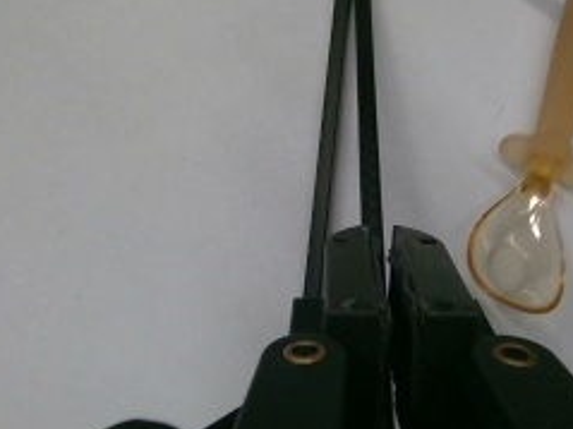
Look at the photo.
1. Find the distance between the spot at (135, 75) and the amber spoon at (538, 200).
around 5 in
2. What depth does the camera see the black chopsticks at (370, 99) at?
around 7 in
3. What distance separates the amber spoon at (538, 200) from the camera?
around 6 in
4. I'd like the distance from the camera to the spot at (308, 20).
around 8 in
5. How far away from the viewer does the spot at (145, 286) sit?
around 6 in
